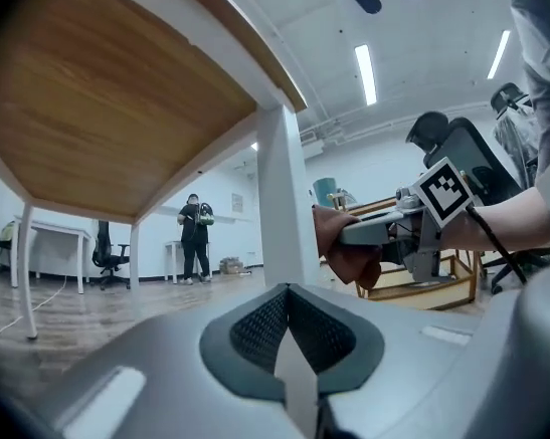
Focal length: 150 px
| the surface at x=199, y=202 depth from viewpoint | 3.5 meters |
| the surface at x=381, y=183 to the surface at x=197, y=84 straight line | 3.8 meters |
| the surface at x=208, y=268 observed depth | 2.7 meters |
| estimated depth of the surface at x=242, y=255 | 4.4 meters |
